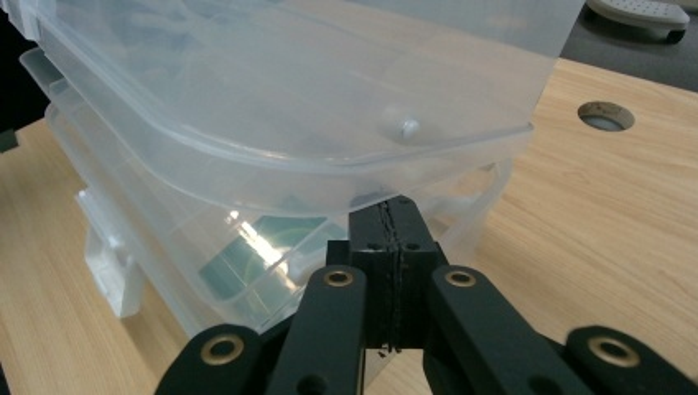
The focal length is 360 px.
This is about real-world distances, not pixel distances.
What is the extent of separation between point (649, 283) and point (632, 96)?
9.03 inches

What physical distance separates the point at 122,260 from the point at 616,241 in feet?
1.108

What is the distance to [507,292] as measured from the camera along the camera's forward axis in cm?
25.1

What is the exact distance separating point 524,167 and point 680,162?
130 millimetres

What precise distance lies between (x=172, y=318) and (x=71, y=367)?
71 mm

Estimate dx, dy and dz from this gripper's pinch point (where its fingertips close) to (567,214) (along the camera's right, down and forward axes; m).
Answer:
(0.168, 0.008, 0.175)

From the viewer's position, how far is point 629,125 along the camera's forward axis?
1.135 feet

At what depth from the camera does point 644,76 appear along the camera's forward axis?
1312 millimetres

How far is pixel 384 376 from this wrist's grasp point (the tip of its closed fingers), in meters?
0.155

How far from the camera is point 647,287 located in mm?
243

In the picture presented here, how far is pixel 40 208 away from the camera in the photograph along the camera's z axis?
365 millimetres

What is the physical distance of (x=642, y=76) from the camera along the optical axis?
4.310 feet

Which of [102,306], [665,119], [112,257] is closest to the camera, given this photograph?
[112,257]

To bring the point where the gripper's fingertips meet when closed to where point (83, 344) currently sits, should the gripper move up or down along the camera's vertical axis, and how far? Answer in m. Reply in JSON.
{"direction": "down", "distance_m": 0.102}

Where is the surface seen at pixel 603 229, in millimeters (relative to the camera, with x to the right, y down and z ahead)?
(197, 25, 275)

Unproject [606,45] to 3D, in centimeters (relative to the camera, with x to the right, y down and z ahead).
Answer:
(106.8, -62.9, 146.8)

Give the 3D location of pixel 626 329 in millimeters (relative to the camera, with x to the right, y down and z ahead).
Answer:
(177, 85, 227)

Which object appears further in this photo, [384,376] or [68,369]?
[68,369]

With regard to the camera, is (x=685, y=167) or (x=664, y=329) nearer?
(x=664, y=329)

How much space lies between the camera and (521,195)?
0.305 metres

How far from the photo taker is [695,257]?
9.96 inches

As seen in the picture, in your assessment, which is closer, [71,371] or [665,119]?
[71,371]

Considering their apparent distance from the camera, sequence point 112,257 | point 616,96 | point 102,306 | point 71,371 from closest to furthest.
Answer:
point 112,257 → point 71,371 → point 102,306 → point 616,96

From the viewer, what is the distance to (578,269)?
0.843 feet

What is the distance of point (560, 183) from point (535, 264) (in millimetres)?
90

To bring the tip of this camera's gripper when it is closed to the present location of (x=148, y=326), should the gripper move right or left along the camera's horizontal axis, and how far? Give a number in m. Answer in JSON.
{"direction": "left", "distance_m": 0.157}
